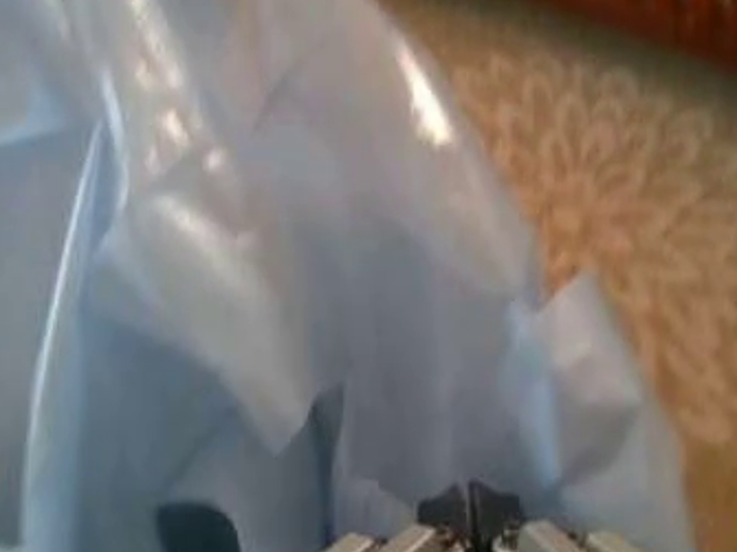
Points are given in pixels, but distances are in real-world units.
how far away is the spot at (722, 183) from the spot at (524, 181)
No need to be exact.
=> 0.20 metres
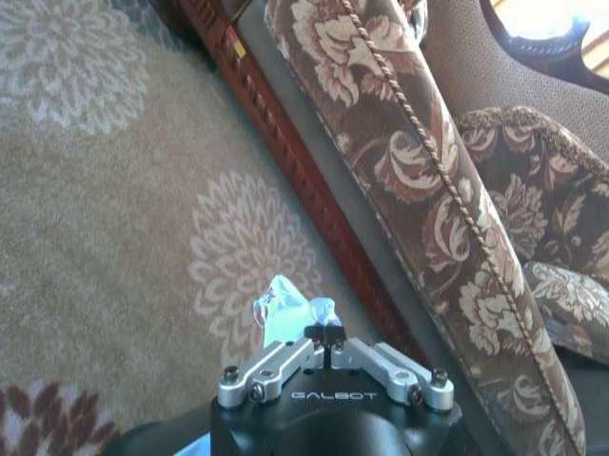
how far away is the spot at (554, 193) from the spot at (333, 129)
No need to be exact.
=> 1.08 metres
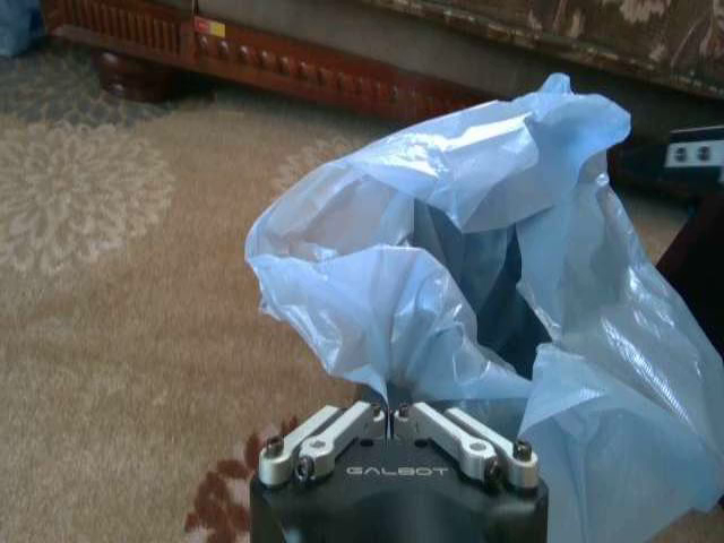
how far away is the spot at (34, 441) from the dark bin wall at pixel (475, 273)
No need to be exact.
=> 0.43 metres
